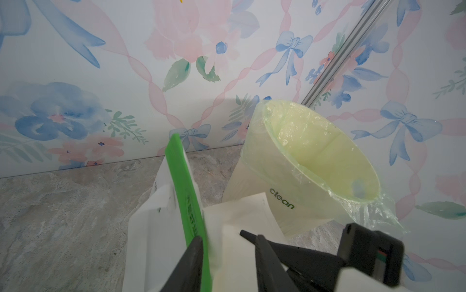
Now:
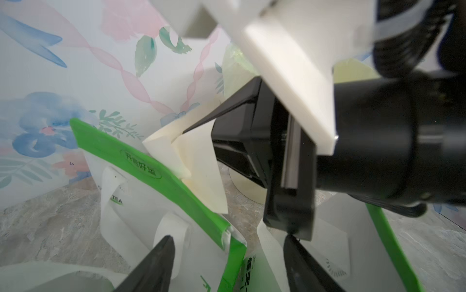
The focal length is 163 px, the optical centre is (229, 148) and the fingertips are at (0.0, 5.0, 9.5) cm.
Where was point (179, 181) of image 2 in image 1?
[206, 264]
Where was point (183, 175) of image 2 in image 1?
[218, 263]
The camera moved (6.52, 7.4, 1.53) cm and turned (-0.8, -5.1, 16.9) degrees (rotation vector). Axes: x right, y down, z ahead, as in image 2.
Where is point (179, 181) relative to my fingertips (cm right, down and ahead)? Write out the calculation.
Match in image 1: (206, 264)
Lens distortion: small, but non-square pixels can throw off triangulation
Estimated depth ≈ 12.6 cm
Right of the camera ≈ -3.9 cm
Down from the camera ≈ 2.4 cm
Offset = (right, down, depth) - fingertips = (-3.9, 2.4, 12.6) - (0.0, 5.0, 9.5) = (-3.9, -2.6, 3.1) cm
Is that point where the fingertips would close? no
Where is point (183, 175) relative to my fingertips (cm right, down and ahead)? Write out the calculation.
Match in image 1: (218, 263)
Lens distortion: small
Corrected for the turn = (218, 263) rotated by (0.8, 5.1, -16.9) degrees = (266, 257)
Parallax in x = 266 - 183 = 83 px
Pixels from centre = 266 - 229 = 37 px
Depth = (focal length · move right - pixels from centre · move ahead) / parallax = (163 · 6.52 - 37 · 1.53) / 83 = (1062.76 - 56.61) / 83 = 1006.15 / 83 = 12.1 cm
Right of the camera ≈ -3.4 cm
Down from the camera ≈ 1.8 cm
Offset = (right, down, depth) - fingertips = (-3.4, 1.8, 12.1) - (0.0, 5.0, 9.5) = (-3.4, -3.2, 2.6) cm
Is that point where the fingertips would close? no
